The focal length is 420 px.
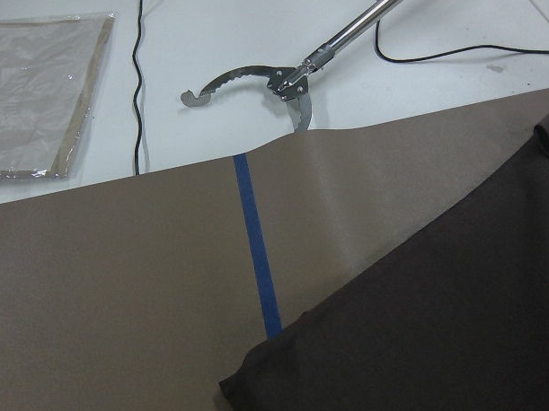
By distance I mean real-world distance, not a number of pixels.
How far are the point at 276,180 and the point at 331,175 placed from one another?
4.1 cm

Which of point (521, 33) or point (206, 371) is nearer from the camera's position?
point (206, 371)

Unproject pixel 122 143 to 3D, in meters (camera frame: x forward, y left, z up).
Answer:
(0.478, 0.174, 0.072)

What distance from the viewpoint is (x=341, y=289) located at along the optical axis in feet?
0.85

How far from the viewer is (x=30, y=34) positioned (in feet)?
1.91

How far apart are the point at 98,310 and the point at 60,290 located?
0.03 metres

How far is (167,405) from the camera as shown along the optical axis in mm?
242

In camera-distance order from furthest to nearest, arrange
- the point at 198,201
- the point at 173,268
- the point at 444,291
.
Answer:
1. the point at 198,201
2. the point at 173,268
3. the point at 444,291

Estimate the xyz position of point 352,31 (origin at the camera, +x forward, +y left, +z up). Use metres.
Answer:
(0.486, -0.091, 0.202)

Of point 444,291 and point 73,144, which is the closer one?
point 444,291

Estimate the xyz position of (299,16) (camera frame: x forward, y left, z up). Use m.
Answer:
(0.566, -0.034, 0.256)

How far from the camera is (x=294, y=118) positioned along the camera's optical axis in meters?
0.47

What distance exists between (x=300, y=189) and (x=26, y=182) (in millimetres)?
331

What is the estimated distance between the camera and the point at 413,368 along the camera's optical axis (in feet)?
0.76

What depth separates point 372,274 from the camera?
10.35 inches

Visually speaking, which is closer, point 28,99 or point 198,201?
point 198,201

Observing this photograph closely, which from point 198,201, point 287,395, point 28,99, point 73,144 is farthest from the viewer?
point 28,99

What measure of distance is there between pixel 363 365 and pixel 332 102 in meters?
0.33

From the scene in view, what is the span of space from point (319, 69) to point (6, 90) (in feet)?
1.30

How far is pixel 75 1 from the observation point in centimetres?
62.4

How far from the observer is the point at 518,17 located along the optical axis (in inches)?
20.86

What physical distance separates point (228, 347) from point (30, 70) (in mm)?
486

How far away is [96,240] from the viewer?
0.981 feet
